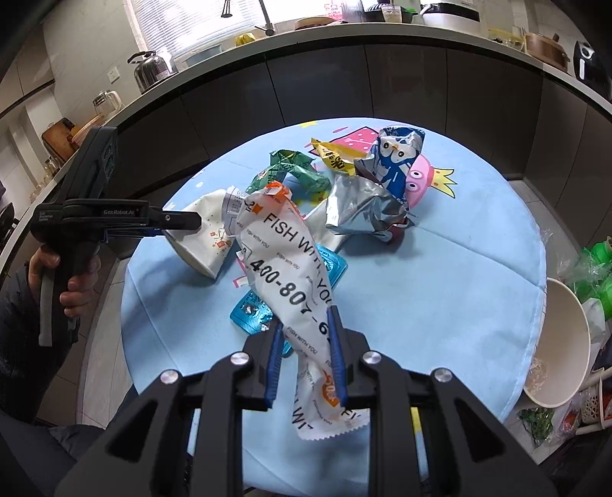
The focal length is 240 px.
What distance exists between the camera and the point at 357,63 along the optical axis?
598 mm

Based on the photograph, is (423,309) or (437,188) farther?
(437,188)

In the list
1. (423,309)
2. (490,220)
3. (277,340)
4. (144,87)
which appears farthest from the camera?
(144,87)

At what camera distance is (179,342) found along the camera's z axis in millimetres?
190

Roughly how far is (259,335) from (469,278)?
6.93 inches

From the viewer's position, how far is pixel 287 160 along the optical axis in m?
0.263

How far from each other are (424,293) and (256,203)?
0.145 m

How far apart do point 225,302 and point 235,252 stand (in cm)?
6.2

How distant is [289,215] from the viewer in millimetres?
127

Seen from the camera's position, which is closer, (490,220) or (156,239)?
(490,220)

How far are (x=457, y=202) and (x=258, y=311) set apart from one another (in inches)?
9.34

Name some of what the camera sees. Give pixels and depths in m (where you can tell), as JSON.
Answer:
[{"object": "blue penguin bag", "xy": [397, 161], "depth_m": 0.199}, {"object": "white paper bowl", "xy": [562, 344]}, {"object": "silver foil bag", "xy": [363, 206], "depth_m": 0.181}, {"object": "teal blister pack", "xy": [252, 313], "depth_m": 0.186}, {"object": "white fish wrapper", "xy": [287, 263], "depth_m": 0.123}, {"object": "yellow wrapper", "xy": [337, 156], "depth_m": 0.260}]

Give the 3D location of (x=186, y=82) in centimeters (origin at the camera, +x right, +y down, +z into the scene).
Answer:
(-43.3, -61.5, 59.1)

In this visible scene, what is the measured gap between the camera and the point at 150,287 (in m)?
0.244

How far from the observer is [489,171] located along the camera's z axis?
0.242 meters

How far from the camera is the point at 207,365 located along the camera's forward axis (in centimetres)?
17.2

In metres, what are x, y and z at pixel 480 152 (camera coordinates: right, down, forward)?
(0.866, -0.508, 0.855)

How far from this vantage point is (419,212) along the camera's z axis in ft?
0.744
